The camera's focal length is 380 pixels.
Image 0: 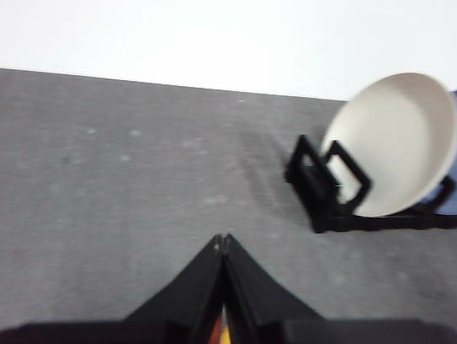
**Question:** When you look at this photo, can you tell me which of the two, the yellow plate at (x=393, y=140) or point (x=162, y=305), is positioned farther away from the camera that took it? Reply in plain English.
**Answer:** The yellow plate at (x=393, y=140) is the farther one.

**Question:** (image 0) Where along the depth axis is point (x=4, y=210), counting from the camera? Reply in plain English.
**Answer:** Around 16.3 inches.

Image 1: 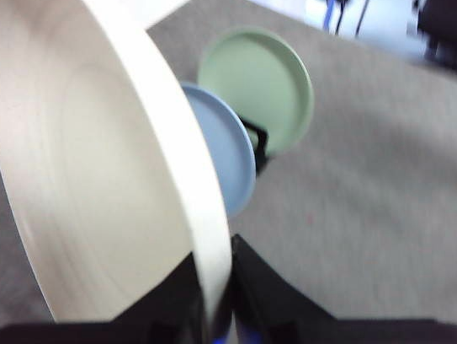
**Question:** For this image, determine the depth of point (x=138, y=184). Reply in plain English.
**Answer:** It's roughly 6.1 inches from the lens.

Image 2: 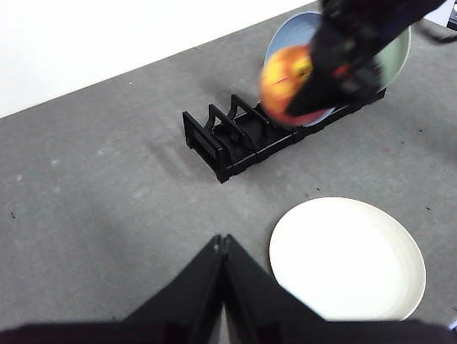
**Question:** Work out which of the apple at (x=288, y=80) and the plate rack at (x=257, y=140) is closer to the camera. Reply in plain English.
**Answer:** The apple is in front.

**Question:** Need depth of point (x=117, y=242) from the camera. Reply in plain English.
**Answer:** Roughly 22.5 inches.

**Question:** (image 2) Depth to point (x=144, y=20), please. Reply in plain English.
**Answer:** Its depth is about 32.9 inches.

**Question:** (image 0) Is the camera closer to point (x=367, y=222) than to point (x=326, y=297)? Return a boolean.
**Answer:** false

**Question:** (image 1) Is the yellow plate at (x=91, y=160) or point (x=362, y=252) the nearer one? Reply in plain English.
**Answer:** The closer one is the yellow plate at (x=91, y=160).

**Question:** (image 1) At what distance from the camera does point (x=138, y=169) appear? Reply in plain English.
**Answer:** Maybe 6.0 inches.

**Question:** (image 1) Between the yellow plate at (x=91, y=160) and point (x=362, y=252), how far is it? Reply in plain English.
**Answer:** Approximately 18.6 inches.

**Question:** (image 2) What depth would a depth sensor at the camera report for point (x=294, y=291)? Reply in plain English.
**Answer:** Close to 19.8 inches.

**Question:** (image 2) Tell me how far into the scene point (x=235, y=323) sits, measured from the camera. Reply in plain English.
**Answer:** About 3.9 inches from the camera.

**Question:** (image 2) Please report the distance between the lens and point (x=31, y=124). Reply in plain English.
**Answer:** 30.1 inches, roughly.

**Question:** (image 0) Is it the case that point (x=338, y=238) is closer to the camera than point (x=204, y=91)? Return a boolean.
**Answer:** true

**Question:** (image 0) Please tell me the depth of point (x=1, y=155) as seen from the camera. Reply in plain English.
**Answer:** Close to 19.2 inches.

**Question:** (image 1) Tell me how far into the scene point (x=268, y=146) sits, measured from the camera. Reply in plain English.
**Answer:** Approximately 24.0 inches.

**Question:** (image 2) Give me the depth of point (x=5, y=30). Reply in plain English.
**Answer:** It's roughly 27.2 inches from the lens.

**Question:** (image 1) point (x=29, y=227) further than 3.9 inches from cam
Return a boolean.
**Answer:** true

